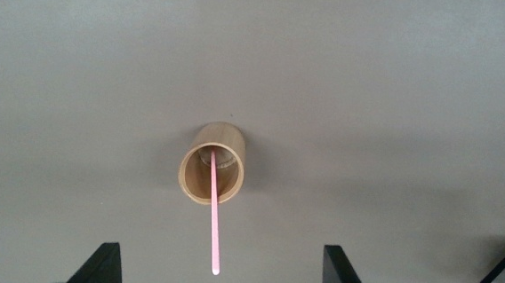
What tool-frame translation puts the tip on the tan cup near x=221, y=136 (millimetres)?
21 to the left; 16 up; 290 forward
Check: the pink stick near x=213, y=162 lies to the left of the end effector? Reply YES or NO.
YES
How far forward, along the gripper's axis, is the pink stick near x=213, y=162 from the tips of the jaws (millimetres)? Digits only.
304
